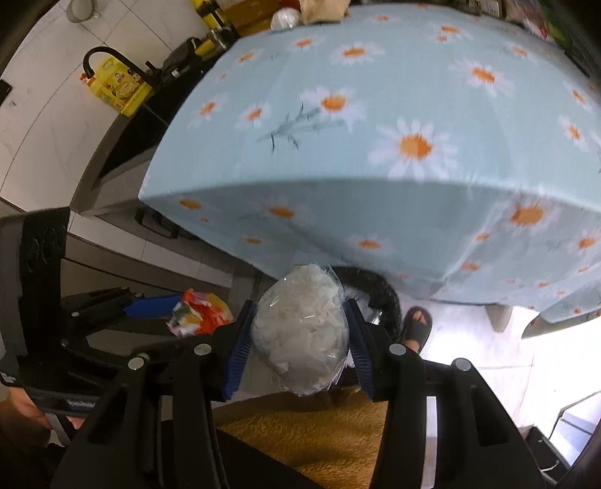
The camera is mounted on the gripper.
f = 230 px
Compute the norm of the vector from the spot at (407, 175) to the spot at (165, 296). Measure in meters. 0.194
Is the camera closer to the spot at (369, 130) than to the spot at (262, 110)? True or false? True
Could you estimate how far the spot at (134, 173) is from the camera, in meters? 0.273
